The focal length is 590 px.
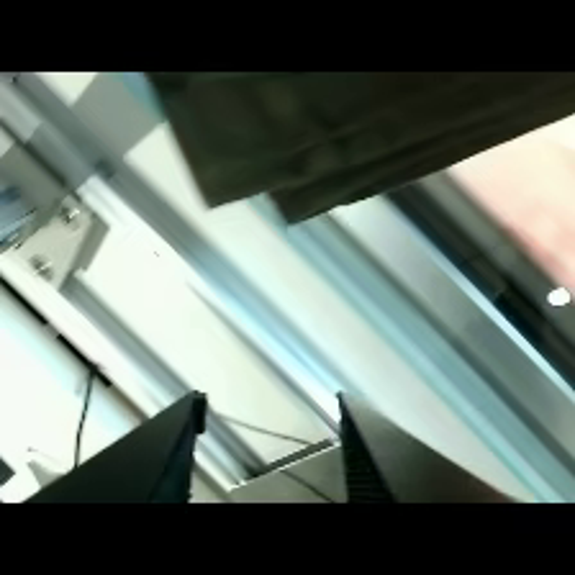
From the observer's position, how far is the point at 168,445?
0.129 metres

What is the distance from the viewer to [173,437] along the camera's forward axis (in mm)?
133

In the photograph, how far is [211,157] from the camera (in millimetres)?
277

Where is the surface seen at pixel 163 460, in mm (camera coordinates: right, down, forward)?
(-18, 30, 124)

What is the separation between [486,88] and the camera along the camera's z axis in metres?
0.220

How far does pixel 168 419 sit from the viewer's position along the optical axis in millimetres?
143

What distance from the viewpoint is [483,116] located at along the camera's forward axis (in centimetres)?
22.6

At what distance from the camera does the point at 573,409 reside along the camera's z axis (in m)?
0.300

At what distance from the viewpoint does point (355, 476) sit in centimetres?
14.0

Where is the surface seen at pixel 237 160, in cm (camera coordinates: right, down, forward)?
(-0.6, -7.4, 27.4)

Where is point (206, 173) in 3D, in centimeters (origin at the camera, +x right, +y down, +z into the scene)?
(-2.0, -6.9, 27.9)

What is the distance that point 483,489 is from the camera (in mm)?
101
